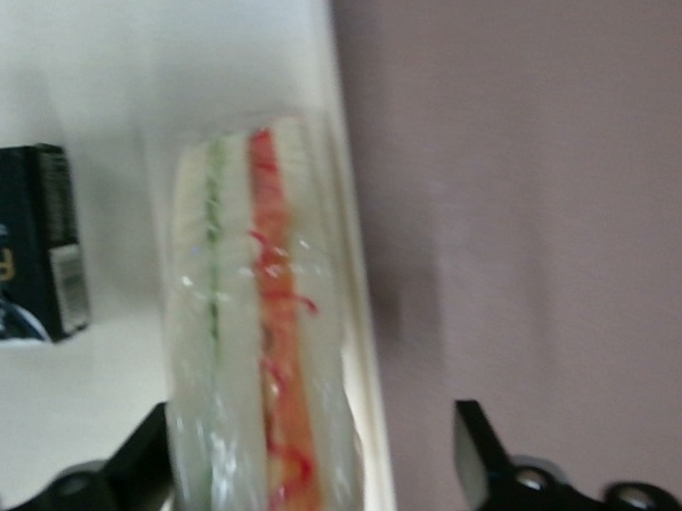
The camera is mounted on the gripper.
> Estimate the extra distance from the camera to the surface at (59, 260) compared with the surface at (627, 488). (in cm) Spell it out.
Ten centimetres
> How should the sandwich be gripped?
Gently, without squashing it.
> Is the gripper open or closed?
The gripper is open.
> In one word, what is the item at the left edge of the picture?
Box
